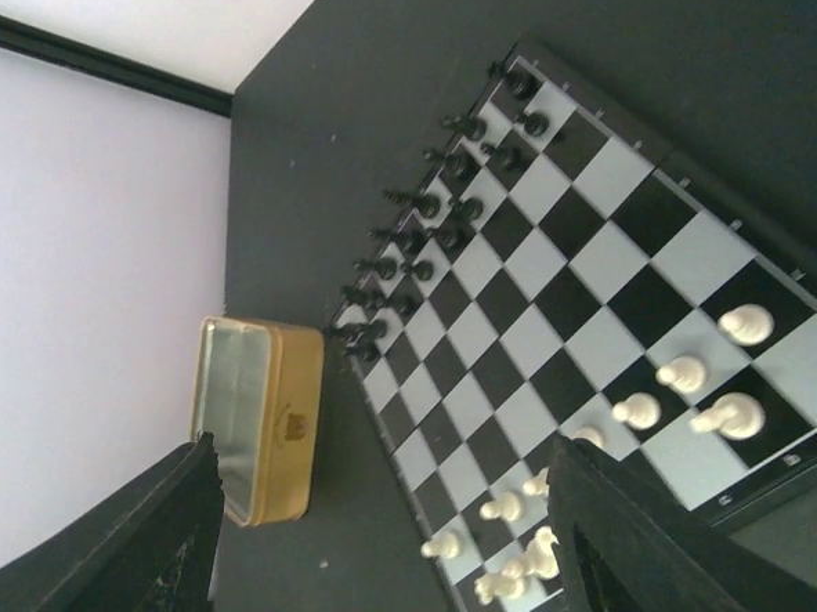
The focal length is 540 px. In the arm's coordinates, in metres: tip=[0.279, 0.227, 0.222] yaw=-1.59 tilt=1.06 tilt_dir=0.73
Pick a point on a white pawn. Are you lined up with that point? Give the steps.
White pawn: pixel (736, 415)
Spot straight below the gripper: (770, 436)
Offset right in the picture ≈ -0.007 m
Offset up in the picture ≈ 0.008 m
Picture right, in the arm's axes = (cos(yaw), sin(yaw)) = (cos(-1.59), sin(-1.59)) = (-0.019, -1.000)
Picture up, in the arm's axes = (-sin(yaw), cos(yaw)) = (1.000, -0.019)
Move = offset right × picture right + offset up × picture up = -0.007 × (-0.019, -1.000) + 0.008 × (1.000, -0.019) = (0.008, 0.007) m
Goal = tip + move = (0.279, 0.227) + (0.008, 0.007) = (0.287, 0.234) m
Length of the move = √(0.008² + 0.007²) = 0.011 m
Lined up (within 0.02 m)? 0.011 < 0.02, so yes
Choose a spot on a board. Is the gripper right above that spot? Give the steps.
Board: pixel (600, 265)
Spot straight below the gripper: (770, 436)
Offset right in the picture ≈ -0.064 m
Offset up in the picture ≈ 0.084 m
Picture right, in the arm's axes = (cos(yaw), sin(yaw)) = (cos(-1.59), sin(-1.59)) = (-0.019, -1.000)
Picture up, in the arm's axes = (-sin(yaw), cos(yaw)) = (1.000, -0.019)
Move = offset right × picture right + offset up × picture up = -0.064 × (-0.019, -1.000) + 0.084 × (1.000, -0.019) = (0.085, 0.062) m
Goal = tip + move = (0.279, 0.227) + (0.085, 0.062) = (0.364, 0.289) m
Length of the move = √(0.085² + 0.062²) = 0.105 m
Lined up (within 0.02 m)? 0.105 ≥ 0.02, so no
